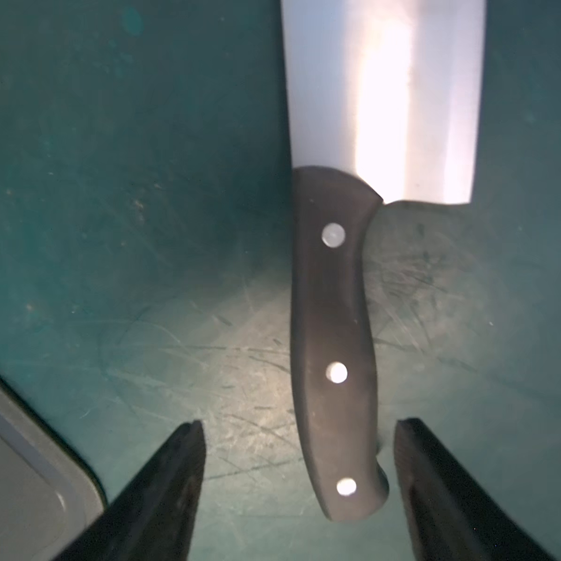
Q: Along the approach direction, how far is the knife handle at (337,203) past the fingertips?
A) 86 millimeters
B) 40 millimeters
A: B
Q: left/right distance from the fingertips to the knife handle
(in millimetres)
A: Right by 14 millimeters.
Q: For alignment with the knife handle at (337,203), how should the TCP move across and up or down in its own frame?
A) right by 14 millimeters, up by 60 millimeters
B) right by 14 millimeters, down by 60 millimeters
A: A
